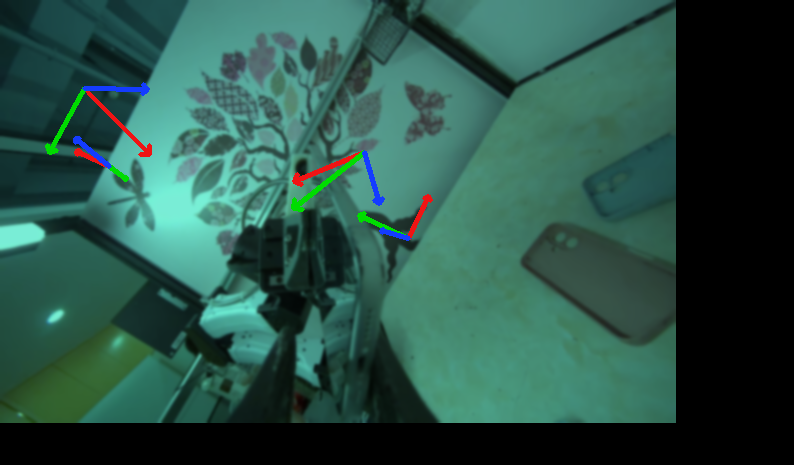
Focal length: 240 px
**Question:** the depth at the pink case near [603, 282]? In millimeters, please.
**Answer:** 255 mm

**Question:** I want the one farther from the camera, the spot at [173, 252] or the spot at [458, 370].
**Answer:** the spot at [173, 252]

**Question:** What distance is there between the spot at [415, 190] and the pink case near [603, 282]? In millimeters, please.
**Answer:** 499 mm

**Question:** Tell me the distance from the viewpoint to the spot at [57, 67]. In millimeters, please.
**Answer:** 1741 mm

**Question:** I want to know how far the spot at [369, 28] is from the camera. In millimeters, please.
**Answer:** 670 mm

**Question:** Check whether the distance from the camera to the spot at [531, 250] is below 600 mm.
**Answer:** yes

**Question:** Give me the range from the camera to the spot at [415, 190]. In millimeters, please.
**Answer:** 741 mm

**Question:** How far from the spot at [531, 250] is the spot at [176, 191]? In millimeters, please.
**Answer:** 871 mm

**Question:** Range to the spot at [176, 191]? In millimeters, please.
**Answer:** 741 mm

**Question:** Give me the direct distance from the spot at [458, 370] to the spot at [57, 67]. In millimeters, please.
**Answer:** 2836 mm

